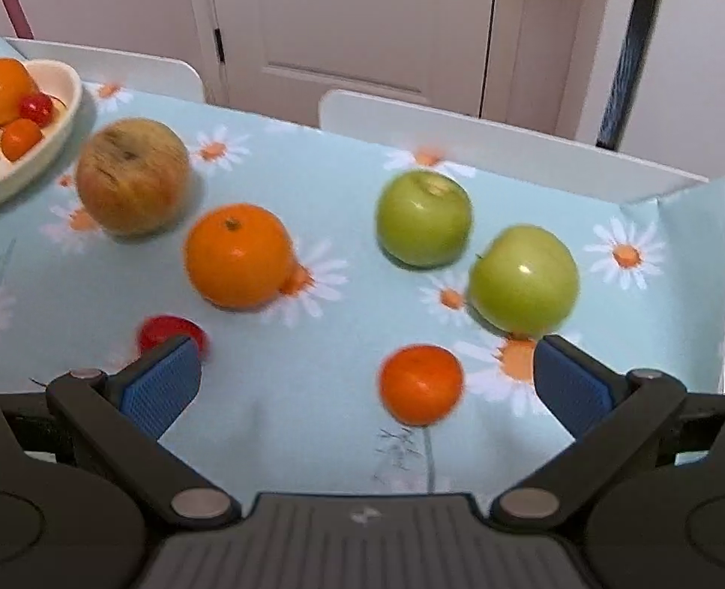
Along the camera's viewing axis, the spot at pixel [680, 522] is 5.2 centimetres out.
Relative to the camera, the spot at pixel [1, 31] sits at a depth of 83.6 centimetres.
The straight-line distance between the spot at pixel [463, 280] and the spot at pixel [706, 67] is 22.7 centimetres.
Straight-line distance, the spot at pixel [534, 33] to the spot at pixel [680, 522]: 124.6 centimetres.
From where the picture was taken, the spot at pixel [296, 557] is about 5.3 centimetres away.
